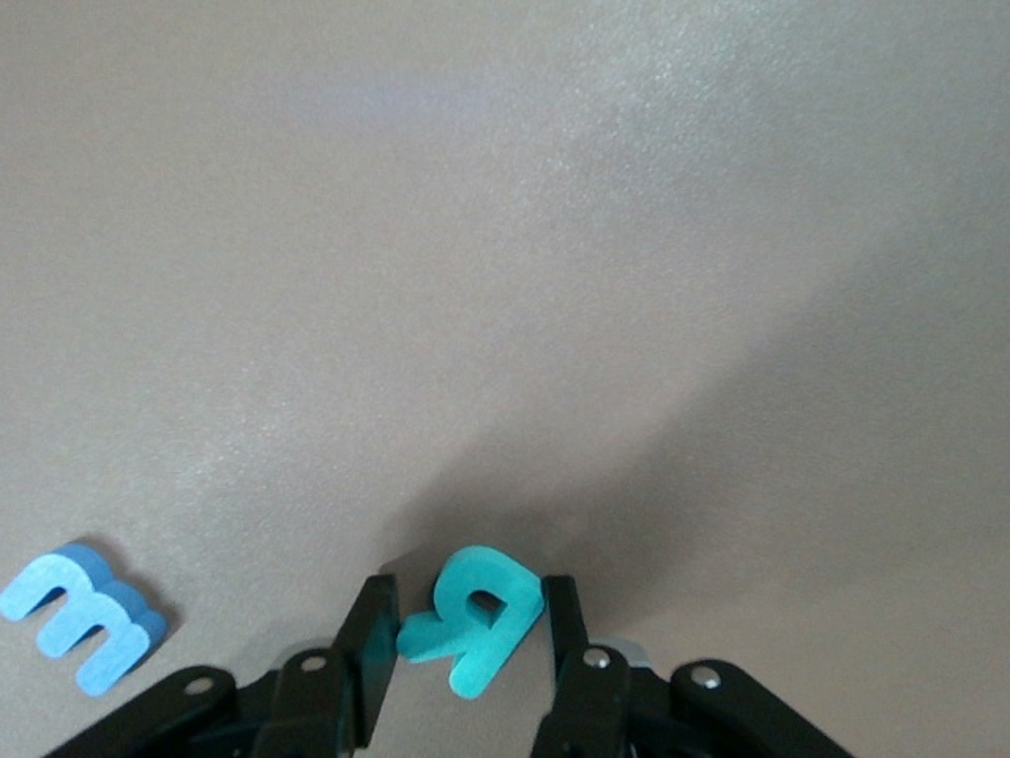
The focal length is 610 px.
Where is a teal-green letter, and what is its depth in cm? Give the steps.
Position in the image: (472, 618)
Edge pixels: (444, 657), (514, 560)
Span in the image = √((514 − 444)² + (657 − 560)²) = 120 px
Physical span ≈ 2.9 cm
Depth = focal length × physical span / span in the image = 610 × 2.9 / 120 = 14.7 cm
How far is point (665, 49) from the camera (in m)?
0.142
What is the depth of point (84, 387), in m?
0.156
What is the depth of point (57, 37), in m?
0.148
